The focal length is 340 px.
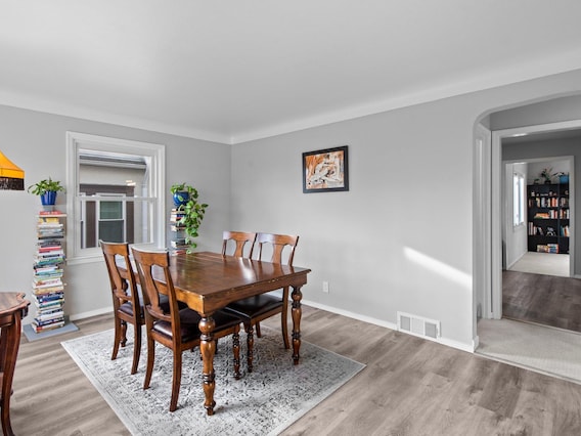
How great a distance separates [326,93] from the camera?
10.8ft

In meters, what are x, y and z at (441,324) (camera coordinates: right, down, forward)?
(1.39, 0.99, 3.17)

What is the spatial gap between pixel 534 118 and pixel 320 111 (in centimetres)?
218

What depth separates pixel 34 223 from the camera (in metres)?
3.32

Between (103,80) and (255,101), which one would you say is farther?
(255,101)

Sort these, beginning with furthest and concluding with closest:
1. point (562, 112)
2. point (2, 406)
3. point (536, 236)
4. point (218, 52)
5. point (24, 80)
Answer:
point (536, 236)
point (562, 112)
point (24, 80)
point (218, 52)
point (2, 406)

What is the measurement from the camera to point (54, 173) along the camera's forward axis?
3.44 m

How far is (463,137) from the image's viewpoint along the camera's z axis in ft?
9.80

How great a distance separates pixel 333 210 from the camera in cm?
397

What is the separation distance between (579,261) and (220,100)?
20.5ft

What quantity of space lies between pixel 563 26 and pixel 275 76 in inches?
75.6

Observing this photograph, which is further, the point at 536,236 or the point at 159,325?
the point at 536,236

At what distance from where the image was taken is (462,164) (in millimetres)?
2999

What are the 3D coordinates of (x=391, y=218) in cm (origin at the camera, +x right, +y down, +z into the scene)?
(103, 1, 350)

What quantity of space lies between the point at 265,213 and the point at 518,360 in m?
3.16

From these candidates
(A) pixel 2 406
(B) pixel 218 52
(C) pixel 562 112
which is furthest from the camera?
(C) pixel 562 112

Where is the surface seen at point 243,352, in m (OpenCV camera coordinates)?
(-0.40, 1.15, 2.87)

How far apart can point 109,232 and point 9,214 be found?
102cm

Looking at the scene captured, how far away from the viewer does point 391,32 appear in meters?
2.15

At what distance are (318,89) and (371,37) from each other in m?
1.01

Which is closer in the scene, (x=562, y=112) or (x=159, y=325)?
(x=159, y=325)

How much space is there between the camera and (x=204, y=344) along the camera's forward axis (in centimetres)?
197

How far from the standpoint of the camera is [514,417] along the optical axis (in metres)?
2.06
